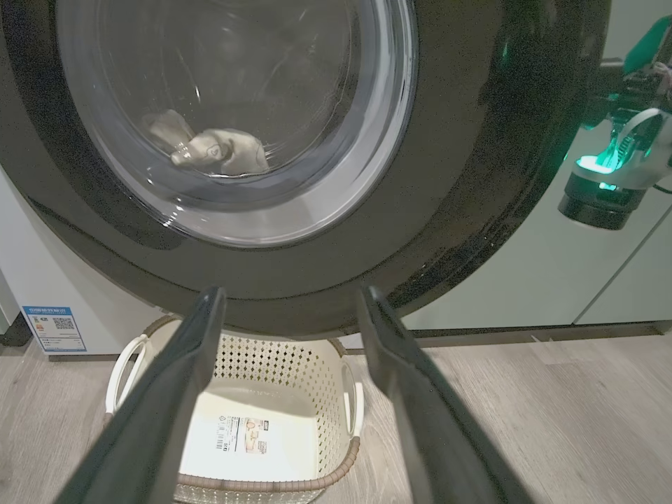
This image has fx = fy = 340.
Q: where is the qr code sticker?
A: it's on the lower left of the washing machine's white front.
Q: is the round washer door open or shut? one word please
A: shut
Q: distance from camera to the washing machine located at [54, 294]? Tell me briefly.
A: Its depth is about 423 millimetres.
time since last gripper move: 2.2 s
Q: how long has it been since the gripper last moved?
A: it's been 2.2 s since the gripper last moved.
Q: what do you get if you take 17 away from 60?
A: 60 minus 17 is 43.
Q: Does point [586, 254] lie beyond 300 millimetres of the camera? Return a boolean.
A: True
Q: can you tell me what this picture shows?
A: a gripper points toward a front-loading washing machine with some pale fabric inside, with a cream basket on the wood-look floor below and another robot arm off to the right.
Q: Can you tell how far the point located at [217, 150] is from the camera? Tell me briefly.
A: 421 millimetres, roughly.
